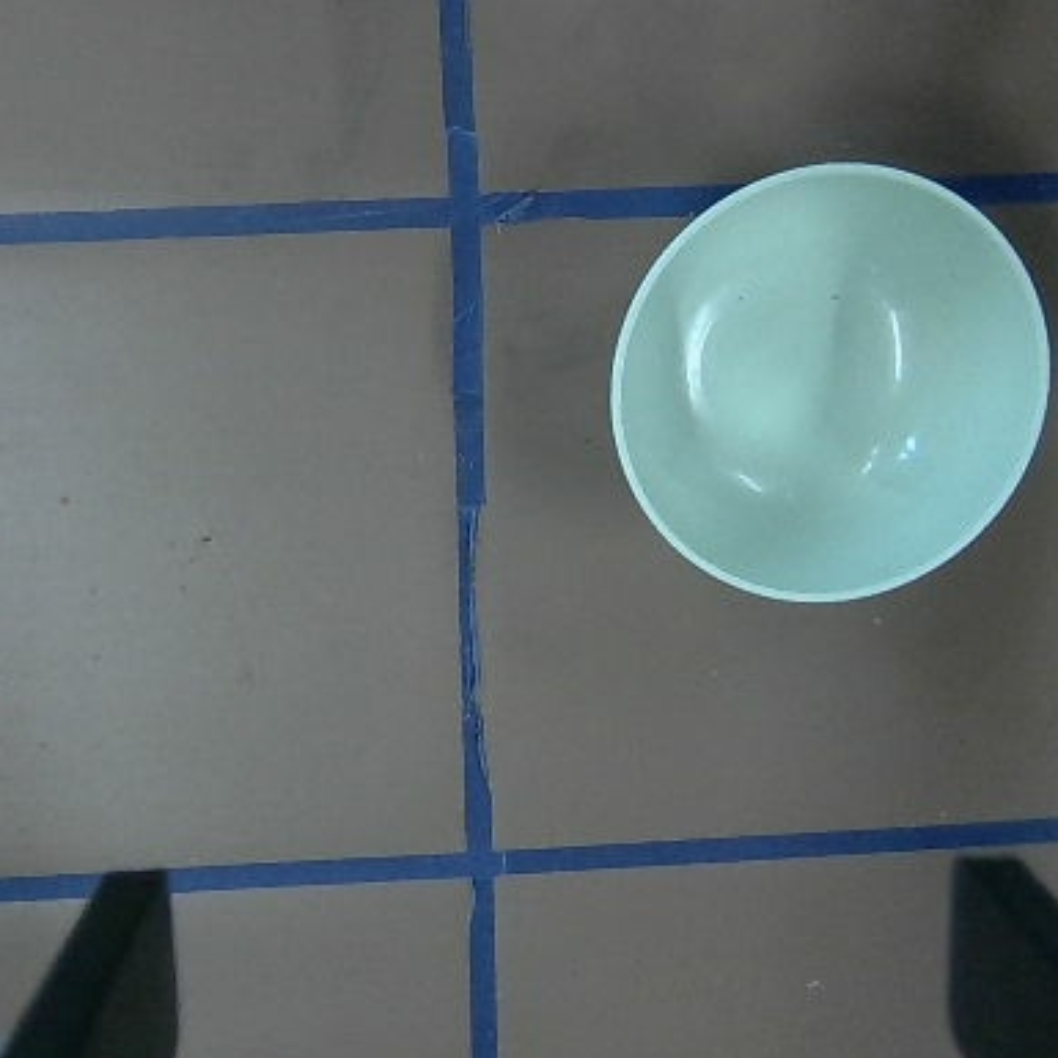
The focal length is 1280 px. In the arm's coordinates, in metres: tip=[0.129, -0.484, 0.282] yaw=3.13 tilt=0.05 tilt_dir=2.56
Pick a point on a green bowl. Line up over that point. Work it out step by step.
Green bowl: at (834, 361)
Where the gripper would land: (459, 481)
Gap right in the image ~ 0.131 m
Gap up in the image ~ 0.040 m
Image right, in the arm's axes = (cos(yaw), sin(yaw)) = (cos(3.13), sin(3.13)) = (-1.000, 0.012)
Image up, in the arm's axes = (-sin(yaw), cos(yaw)) = (-0.012, -1.000)
Move = gap right * image right + gap up * image up = 0.131 * (-1.000, 0.012) + 0.040 * (-0.012, -1.000) = (-0.131, -0.038) m
Target = tip + move = (0.129, -0.484) + (-0.131, -0.038) = (-0.002, -0.522) m
Length of the move = sqrt((-0.131)**2 + (-0.038)**2) = 0.136 m
Lined up already (within 0.02 m)? 0.136 >= 0.02, so no
